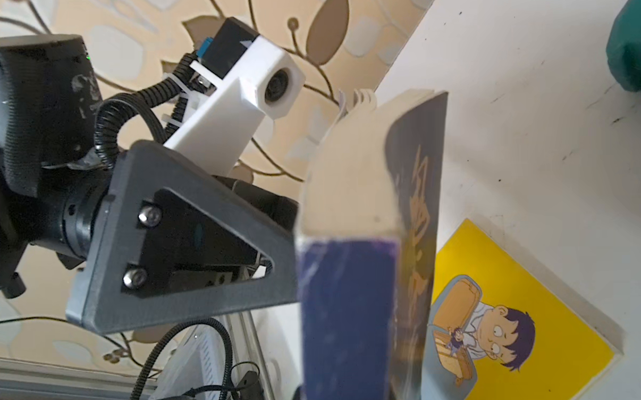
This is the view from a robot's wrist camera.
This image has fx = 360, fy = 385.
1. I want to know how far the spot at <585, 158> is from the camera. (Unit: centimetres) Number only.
27.1
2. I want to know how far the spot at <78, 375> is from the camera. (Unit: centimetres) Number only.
65.6
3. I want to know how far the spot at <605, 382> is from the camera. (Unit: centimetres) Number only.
21.5
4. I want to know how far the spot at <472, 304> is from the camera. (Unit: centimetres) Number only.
28.7
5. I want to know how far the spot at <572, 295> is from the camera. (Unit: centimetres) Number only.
24.5
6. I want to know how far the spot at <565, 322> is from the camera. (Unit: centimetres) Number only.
23.6
